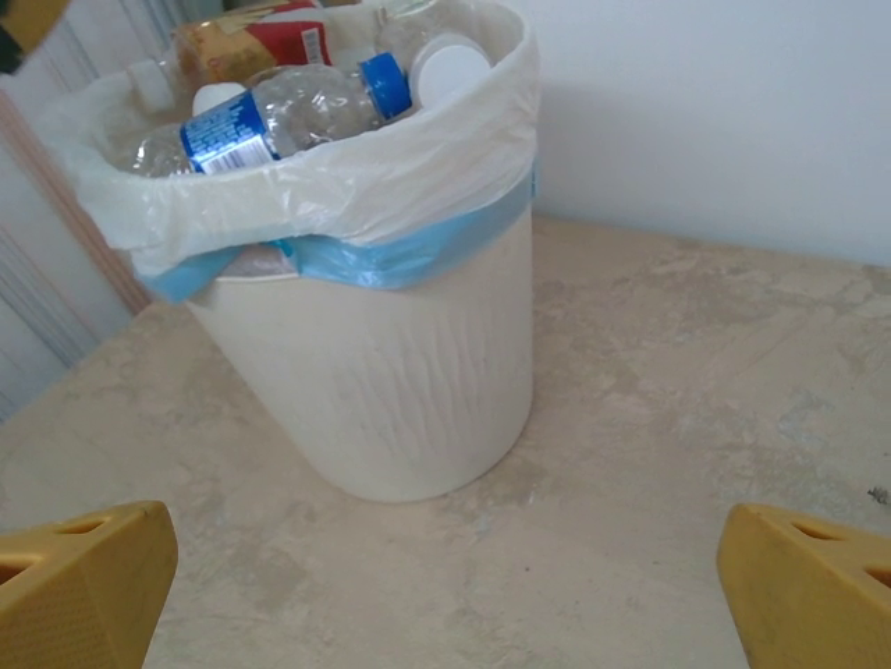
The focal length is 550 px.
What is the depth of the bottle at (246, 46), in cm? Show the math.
Actual size ≈ 13.0 cm
Edge pixels: (132, 81), (325, 23)
Size in pixels = √((325 − 132)² + (81 − 23)²) = 202 px
Distance = focal length × actual size / size in pixels = 550 × 13.0 / 202 = 35.4 cm
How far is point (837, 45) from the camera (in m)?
0.45
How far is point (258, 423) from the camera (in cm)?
53.0
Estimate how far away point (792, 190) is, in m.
0.54
